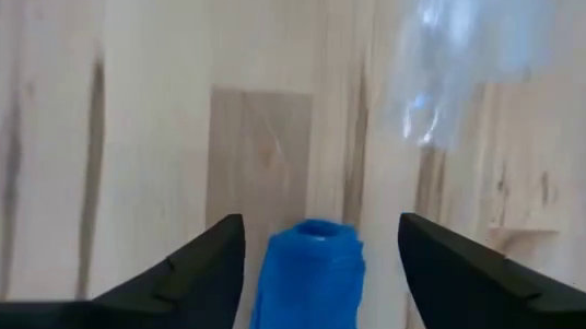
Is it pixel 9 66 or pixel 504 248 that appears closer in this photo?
pixel 9 66

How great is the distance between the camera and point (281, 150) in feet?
0.52

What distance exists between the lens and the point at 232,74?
6.05 inches

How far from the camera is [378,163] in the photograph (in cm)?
16.3

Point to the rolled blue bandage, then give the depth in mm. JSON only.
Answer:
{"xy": [308, 295], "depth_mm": 133}

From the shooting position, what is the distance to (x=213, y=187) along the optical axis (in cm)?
15.6

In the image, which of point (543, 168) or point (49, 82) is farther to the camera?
point (543, 168)

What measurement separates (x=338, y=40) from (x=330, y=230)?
8.3 cm

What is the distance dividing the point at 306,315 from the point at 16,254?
4.98 inches

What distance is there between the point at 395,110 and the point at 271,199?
0.226 ft

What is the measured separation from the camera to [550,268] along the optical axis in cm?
17.5

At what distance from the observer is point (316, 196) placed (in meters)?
0.16

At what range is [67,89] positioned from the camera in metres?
0.15

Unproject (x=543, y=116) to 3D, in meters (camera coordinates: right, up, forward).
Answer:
(0.120, 0.023, 0.169)

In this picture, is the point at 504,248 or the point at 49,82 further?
the point at 504,248

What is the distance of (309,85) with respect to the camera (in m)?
0.16

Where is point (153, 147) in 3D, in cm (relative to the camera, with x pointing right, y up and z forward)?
(-6.0, 0.8, 15.3)

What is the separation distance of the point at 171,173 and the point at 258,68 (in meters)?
0.06
